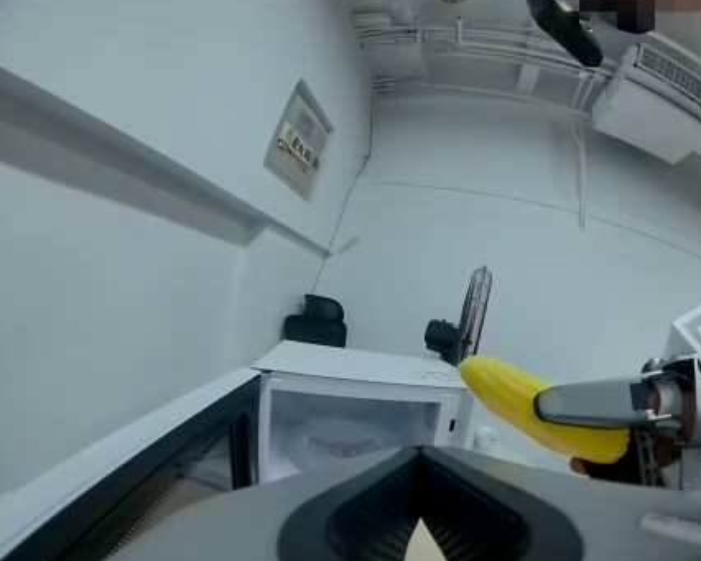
What margin of depth does the spot at pixel (425, 231) have over the corn @ (525, 394), in centimetres? A rough figure will do. Format: JSON
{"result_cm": 161}

what depth is the spot at pixel (336, 209) at
(in centimetres) A rough figure will do. Format: JSON
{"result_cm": 186}

Camera distance of the spot at pixel (242, 310), in centimetres? A rough figure will do. Format: JSON
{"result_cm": 131}

Checking: how far is the spot at pixel (339, 421) from my camera right now, in centimetres? A rough figure will do. Format: JSON
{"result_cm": 60}

